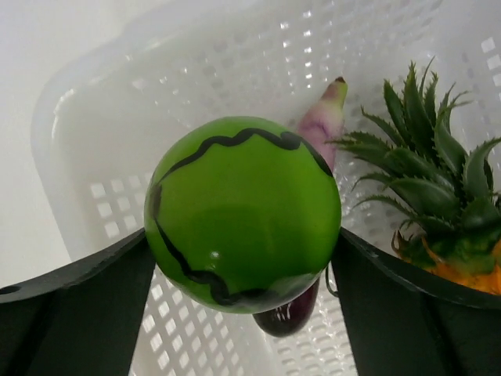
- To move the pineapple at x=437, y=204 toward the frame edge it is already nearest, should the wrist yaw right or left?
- left
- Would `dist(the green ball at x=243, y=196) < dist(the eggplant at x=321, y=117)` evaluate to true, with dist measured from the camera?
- yes
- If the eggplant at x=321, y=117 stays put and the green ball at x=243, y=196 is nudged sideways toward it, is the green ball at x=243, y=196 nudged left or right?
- right
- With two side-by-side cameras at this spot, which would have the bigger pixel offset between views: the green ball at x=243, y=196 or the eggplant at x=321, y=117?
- the green ball
